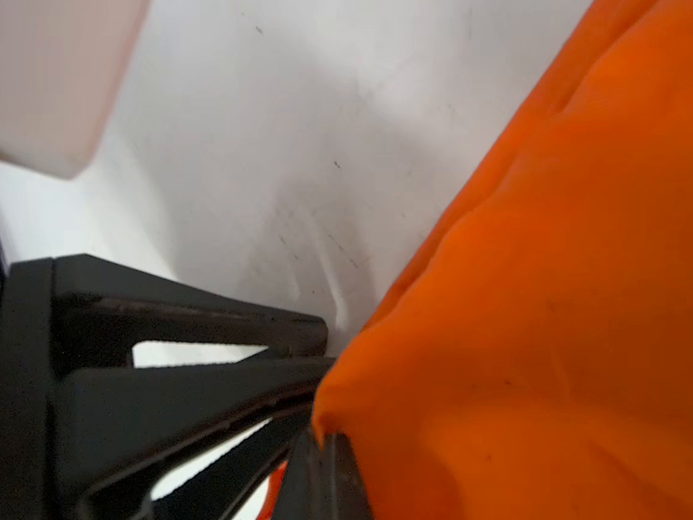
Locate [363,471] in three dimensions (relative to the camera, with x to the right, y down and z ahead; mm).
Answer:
(4, 47, 104)

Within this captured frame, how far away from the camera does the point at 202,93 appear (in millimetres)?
162

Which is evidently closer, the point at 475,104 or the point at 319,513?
the point at 319,513

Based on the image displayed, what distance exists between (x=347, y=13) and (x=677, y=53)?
0.290ft

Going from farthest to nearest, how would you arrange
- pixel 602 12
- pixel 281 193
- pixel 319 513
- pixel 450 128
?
1. pixel 281 193
2. pixel 450 128
3. pixel 602 12
4. pixel 319 513

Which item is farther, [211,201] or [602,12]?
[211,201]

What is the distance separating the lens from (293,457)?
87 millimetres

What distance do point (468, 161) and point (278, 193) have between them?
68mm

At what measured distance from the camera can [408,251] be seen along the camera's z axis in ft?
0.416

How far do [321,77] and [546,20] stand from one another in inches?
2.65

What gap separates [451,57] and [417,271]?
0.193 ft

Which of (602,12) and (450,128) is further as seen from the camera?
(450,128)

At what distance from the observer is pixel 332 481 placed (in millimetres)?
80

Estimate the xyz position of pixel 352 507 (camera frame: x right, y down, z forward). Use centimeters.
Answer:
(0.1, 3.9, 7.5)

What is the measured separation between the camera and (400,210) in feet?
0.417

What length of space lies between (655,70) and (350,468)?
0.098 metres

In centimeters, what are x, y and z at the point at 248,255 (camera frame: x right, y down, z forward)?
(-3.8, -0.2, 15.7)

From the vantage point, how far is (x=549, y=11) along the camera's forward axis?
104mm

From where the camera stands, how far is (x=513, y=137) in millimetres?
110

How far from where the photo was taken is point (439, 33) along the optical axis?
117mm

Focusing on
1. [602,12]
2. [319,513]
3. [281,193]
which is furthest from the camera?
[281,193]

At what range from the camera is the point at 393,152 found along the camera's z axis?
0.126 m
